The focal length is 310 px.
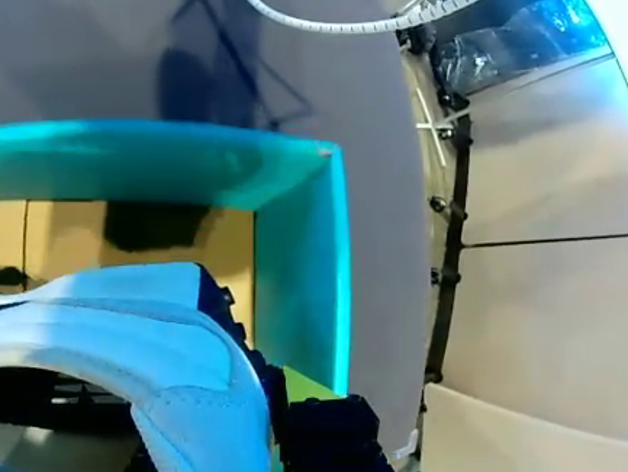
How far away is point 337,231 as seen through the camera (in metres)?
0.154

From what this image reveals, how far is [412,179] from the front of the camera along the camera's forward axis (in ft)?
1.272

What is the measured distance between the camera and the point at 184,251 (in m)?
0.243

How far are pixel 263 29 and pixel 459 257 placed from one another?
1460 mm

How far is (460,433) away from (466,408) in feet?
0.484

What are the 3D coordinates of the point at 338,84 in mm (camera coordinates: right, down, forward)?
(37, -186, 348)

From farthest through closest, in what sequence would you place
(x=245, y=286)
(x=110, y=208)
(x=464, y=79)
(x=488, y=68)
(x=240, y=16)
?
(x=464, y=79)
(x=488, y=68)
(x=240, y=16)
(x=245, y=286)
(x=110, y=208)

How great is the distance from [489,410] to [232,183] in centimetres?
132.7

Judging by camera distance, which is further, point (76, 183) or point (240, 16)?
point (240, 16)

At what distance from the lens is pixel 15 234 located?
0.553 feet

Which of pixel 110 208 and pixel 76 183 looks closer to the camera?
pixel 76 183

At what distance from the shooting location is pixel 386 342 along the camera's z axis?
34.6 centimetres

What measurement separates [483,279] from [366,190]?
1237 mm

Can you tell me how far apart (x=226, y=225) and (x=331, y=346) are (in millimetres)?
155

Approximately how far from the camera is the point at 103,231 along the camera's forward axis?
0.211 meters

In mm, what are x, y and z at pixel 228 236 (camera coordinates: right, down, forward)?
(-75, 0, 262)

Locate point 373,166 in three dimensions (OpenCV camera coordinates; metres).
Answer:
(0.072, -0.082, 0.356)

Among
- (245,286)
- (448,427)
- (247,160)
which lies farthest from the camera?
(448,427)

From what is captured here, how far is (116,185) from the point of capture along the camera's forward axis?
180 mm

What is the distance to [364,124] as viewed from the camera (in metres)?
0.359

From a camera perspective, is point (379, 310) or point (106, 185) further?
point (379, 310)

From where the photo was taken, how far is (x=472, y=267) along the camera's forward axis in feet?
4.519

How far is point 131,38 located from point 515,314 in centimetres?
144.9
